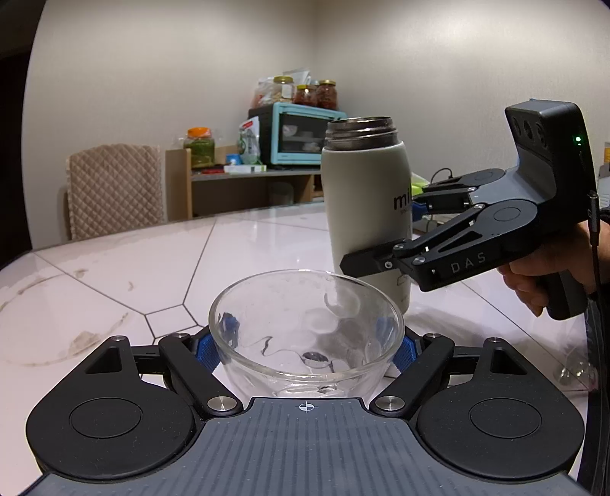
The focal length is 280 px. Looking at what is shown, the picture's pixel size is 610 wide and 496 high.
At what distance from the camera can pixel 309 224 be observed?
1.960ft

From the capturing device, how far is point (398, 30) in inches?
40.41

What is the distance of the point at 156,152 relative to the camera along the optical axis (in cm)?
104.1

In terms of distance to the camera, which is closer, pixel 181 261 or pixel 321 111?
pixel 181 261

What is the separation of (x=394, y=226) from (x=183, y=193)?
993mm

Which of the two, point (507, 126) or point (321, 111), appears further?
point (321, 111)

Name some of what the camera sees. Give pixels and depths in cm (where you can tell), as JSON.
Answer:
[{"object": "table", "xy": [114, 275], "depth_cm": 32.1}, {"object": "clear glass bowl", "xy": [305, 328]}]

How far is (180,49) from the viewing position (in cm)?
102.3

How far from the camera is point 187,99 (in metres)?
1.145

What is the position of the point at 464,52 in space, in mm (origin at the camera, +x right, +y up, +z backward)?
(659, 808, -833)

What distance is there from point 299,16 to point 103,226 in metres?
1.589

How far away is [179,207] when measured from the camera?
1097 mm

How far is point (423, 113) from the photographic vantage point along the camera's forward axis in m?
1.070

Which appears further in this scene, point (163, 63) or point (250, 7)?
point (250, 7)

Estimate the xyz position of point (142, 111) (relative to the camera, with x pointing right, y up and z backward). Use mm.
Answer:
(-752, 617, -1034)

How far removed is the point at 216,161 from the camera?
1353 mm

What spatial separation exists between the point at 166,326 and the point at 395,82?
1.348 meters

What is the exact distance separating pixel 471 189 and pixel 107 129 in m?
1.358
